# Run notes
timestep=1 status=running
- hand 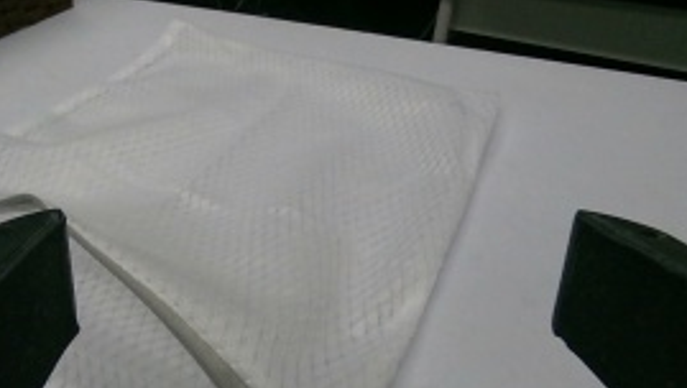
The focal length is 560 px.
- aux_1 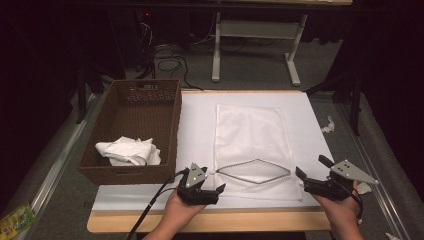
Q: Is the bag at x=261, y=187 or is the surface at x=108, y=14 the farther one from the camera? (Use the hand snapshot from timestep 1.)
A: surface at x=108, y=14
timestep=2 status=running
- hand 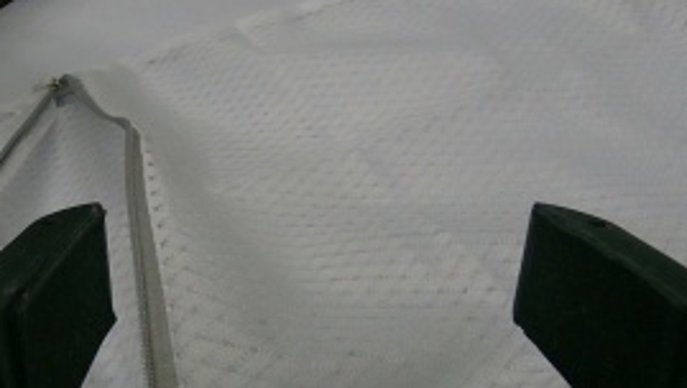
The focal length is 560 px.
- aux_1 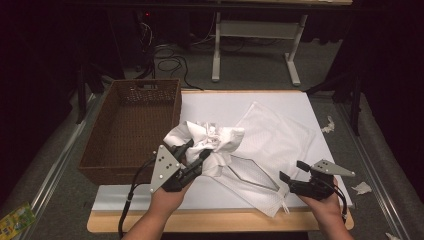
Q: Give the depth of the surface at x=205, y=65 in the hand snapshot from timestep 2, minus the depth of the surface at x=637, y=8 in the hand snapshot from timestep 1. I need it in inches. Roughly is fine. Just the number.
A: -46
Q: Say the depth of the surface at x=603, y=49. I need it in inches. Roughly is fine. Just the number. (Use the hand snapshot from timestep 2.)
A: 11
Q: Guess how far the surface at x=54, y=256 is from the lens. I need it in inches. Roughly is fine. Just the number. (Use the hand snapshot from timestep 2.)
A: 3
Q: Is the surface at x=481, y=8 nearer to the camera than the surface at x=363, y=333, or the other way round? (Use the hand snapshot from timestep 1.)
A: surface at x=363, y=333
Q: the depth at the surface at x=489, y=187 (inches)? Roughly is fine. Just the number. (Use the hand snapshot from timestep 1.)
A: 13
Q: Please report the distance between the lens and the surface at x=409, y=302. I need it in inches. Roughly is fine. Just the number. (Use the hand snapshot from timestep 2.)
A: 7
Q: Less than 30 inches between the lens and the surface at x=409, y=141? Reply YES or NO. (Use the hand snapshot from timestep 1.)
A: YES
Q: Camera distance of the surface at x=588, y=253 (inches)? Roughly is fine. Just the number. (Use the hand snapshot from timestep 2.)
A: 3
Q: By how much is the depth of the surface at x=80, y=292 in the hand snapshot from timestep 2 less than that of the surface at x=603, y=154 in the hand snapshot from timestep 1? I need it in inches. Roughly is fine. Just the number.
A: 11
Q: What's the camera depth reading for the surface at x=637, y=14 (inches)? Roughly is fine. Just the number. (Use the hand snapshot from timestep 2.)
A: 12
